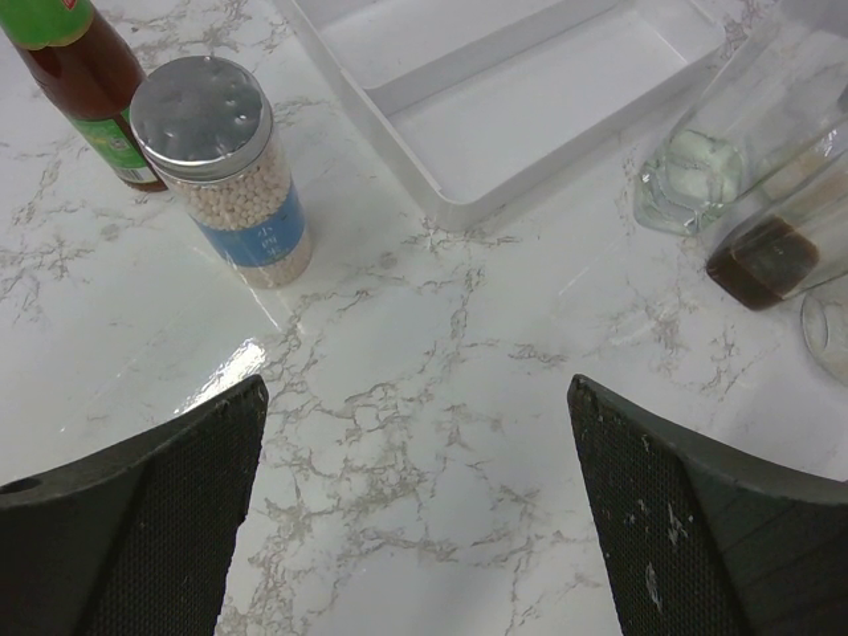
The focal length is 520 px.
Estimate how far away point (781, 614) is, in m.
0.06
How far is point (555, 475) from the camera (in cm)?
33.1
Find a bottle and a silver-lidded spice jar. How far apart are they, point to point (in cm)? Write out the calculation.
Bottle: pixel (81, 62), depth ≈ 26.1 cm
Silver-lidded spice jar: pixel (202, 118), depth ≈ 21.8 cm
Gap across the image ≈ 9.3 cm
Depth gap = 26.1 - 21.8 = 4.3 cm
Distance = sqrt(gap across the image^2 + depth gap^2) = sqrt(9.3^2 + 4.3^2) = 10.2 cm
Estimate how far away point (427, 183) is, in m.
0.34
